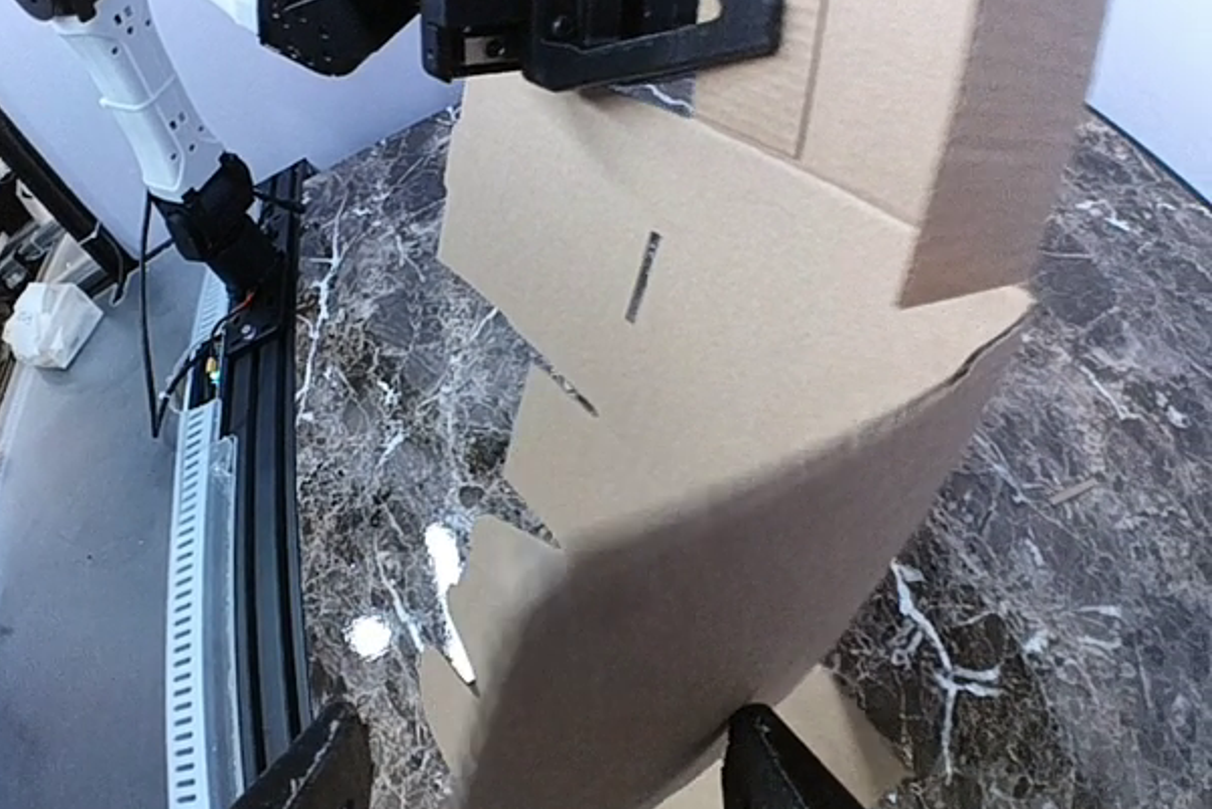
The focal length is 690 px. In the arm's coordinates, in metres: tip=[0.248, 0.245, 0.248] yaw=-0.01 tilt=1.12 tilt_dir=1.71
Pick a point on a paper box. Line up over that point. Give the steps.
Paper box: pixel (771, 295)
Where the gripper would land: (714, 800)
Gap right in the image ≈ 0.049 m
Gap up in the image ≈ 0.098 m
Image right, in the arm's axes = (cos(yaw), sin(yaw)) = (cos(-0.01), sin(-0.01)) = (1.000, -0.010)
Image up, in the arm's axes = (-sin(yaw), cos(yaw)) = (0.010, 1.000)
Move = gap right × image right + gap up × image up = 0.049 × (1.000, -0.010) + 0.098 × (0.010, 1.000) = (0.050, 0.098) m
Goal = tip + move = (0.248, 0.245) + (0.050, 0.098) = (0.298, 0.343) m
Length of the move = √(0.050² + 0.098²) = 0.110 m
Lined up to begin with (within 0.02 m)? 0.110 ≥ 0.02, so no
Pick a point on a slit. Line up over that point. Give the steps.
Slit: pixel (654, 237)
Where the gripper would land: (714, 800)
Gap right in the image ≈ 0.023 m, after correcting for the viewing angle (in raw pixels, the point is left of the landing spot)
Gap up in the image ≈ 0.136 m
Image right, in the arm's axes = (cos(yaw), sin(yaw)) = (cos(-0.01), sin(-0.01)) = (1.000, -0.010)
Image up, in the arm's axes = (-sin(yaw), cos(yaw)) = (0.010, 1.000)
Move = gap right × image right + gap up × image up = 0.023 × (1.000, -0.010) + 0.136 × (0.010, 1.000) = (0.024, 0.136) m
Goal = tip + move = (0.248, 0.245) + (0.024, 0.136) = (0.272, 0.381) m
Length of the move = √(0.024² + 0.136²) = 0.138 m
Lined up to begin with (within 0.02 m)? 0.138 ≥ 0.02, so no
